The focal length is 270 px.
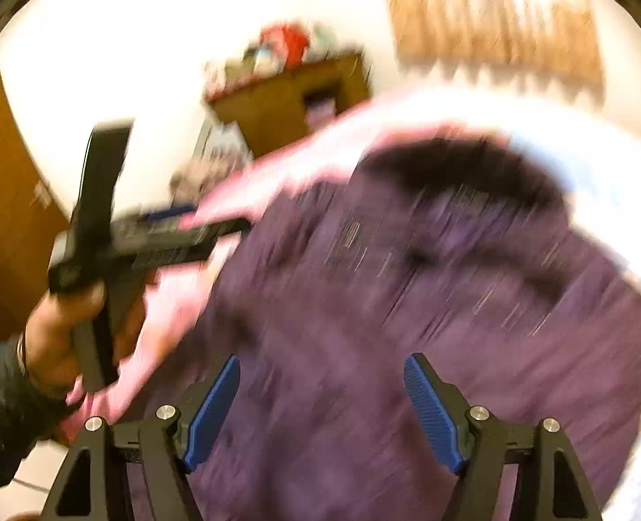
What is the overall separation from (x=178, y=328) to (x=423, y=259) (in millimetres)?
302

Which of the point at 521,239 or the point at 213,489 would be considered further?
the point at 521,239

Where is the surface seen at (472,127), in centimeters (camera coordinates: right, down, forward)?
(36.1, -32.7, 53.2)

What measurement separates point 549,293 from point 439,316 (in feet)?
0.371

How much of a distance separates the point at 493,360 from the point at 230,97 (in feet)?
5.717

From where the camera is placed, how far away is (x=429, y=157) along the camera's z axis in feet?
0.943

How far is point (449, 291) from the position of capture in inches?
8.99

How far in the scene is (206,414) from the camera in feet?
0.222

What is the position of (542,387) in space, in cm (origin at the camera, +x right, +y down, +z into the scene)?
(16.2, 8.8, 13.4)

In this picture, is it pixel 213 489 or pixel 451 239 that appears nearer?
pixel 213 489

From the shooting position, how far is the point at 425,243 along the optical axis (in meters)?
0.267

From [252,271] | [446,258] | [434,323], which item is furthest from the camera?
[252,271]

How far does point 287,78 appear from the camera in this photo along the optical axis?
1.363 meters

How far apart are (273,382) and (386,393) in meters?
0.090

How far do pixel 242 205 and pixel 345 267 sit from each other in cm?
28.0

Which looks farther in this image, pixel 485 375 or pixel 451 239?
pixel 451 239

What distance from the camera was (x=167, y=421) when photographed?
0.060m

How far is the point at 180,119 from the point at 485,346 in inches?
74.97

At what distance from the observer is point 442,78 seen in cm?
146.9

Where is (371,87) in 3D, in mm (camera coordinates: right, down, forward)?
(409, -1418, 1892)

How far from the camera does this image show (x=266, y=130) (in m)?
1.427

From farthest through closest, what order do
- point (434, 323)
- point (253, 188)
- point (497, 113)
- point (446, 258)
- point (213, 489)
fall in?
point (497, 113)
point (253, 188)
point (446, 258)
point (434, 323)
point (213, 489)

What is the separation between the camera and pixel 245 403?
0.639 ft
